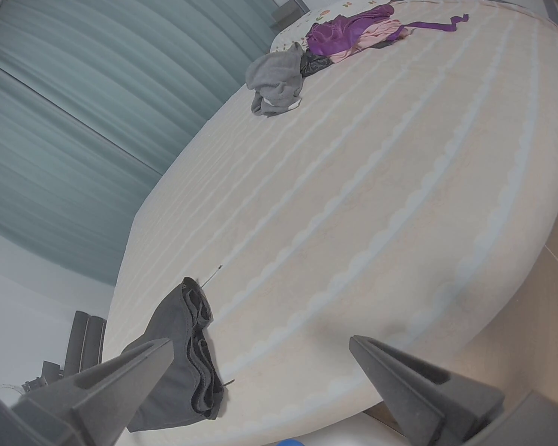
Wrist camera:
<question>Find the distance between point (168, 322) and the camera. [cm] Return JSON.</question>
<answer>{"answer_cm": 27.2}</answer>
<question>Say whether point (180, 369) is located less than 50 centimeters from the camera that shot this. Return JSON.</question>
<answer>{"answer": true}</answer>
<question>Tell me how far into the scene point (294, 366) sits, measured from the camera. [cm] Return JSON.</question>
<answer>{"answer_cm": 15.8}</answer>
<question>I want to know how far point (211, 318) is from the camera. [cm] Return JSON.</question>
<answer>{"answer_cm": 25.2}</answer>
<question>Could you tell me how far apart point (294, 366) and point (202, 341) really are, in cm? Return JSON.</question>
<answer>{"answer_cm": 14.4}</answer>
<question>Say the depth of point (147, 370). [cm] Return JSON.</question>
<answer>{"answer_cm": 5.5}</answer>
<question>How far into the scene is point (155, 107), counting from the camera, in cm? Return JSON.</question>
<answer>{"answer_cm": 119.9}</answer>
